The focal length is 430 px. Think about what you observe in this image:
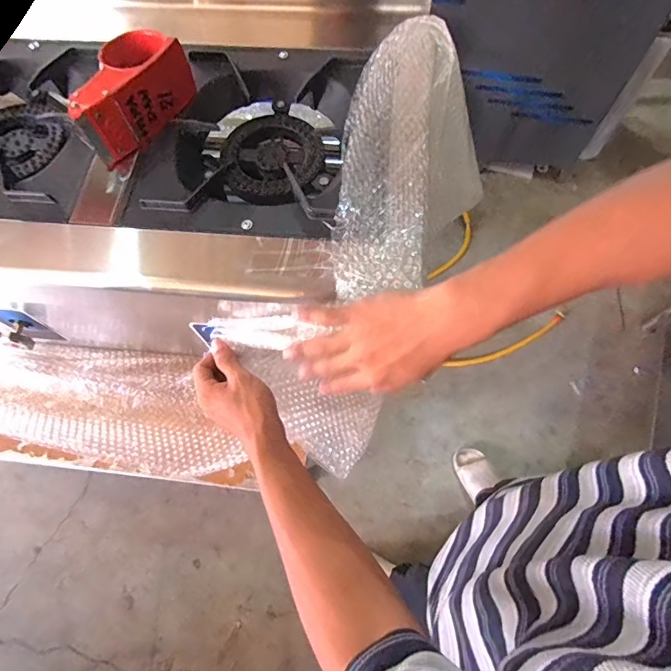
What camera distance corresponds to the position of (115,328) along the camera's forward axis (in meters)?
0.723

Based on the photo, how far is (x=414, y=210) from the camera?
1.551 ft

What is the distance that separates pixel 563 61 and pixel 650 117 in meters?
0.841

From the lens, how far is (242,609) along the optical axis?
1285 millimetres

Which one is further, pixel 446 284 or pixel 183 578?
pixel 183 578

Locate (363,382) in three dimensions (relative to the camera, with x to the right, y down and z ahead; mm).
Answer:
(27, 46, 414)

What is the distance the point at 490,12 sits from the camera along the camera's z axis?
1.423m

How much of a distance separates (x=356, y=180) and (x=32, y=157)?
1.455 feet

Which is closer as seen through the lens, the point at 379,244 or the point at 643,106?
the point at 379,244

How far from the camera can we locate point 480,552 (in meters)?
0.513

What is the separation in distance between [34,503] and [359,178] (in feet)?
5.143

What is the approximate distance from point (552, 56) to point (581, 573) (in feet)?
5.886

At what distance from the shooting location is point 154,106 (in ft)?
1.650

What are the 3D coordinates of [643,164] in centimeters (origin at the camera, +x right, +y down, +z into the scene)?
(143.4, -79.9, 201.0)

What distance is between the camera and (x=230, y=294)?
1.497ft

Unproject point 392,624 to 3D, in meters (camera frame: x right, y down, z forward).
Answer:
(0.046, 0.232, 0.346)

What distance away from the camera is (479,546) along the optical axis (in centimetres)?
52.1

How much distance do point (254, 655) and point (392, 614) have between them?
117.8 cm

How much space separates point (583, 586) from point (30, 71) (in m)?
0.867

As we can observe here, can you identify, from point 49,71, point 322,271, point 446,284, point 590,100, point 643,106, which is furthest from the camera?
point 643,106

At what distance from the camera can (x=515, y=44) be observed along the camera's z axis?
1524mm

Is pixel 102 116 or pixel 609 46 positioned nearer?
pixel 102 116

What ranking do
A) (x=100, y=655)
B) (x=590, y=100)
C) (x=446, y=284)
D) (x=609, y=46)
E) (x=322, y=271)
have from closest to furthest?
(x=446, y=284)
(x=322, y=271)
(x=100, y=655)
(x=609, y=46)
(x=590, y=100)
